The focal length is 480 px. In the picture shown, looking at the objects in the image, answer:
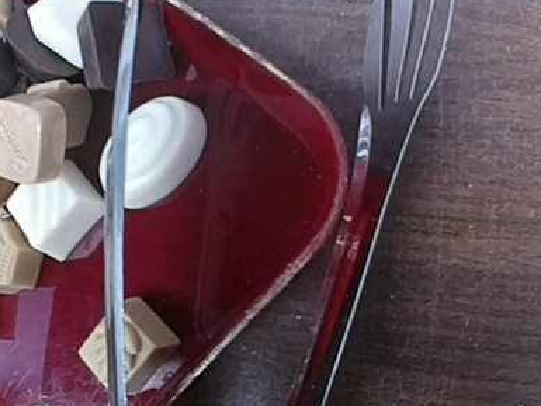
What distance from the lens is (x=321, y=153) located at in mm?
138

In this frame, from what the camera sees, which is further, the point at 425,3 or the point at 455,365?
the point at 425,3

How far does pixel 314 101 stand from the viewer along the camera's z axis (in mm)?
131

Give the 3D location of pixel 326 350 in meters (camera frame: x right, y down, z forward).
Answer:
(0.016, 0.041, 0.127)

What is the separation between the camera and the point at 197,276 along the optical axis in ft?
0.458

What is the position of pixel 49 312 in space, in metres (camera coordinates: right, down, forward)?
(-0.076, 0.037, 0.149)

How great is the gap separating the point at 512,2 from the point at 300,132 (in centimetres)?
8.6

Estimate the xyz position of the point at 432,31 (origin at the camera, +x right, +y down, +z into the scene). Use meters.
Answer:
(0.051, -0.055, 0.140)

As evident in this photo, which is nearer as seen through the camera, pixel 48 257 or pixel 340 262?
pixel 340 262

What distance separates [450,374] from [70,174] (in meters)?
0.127

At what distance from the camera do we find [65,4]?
14.2 centimetres

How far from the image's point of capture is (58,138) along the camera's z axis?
0.416 feet

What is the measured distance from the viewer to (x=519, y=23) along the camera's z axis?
0.441 feet

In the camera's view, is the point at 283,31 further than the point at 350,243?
Yes

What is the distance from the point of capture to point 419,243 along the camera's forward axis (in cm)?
12.8

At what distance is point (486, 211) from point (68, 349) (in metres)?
0.139

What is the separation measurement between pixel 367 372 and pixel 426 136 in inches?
2.73

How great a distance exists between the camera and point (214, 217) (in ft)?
0.466

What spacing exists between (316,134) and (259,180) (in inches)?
0.86

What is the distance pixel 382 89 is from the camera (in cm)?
14.0

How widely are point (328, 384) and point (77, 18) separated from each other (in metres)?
0.138
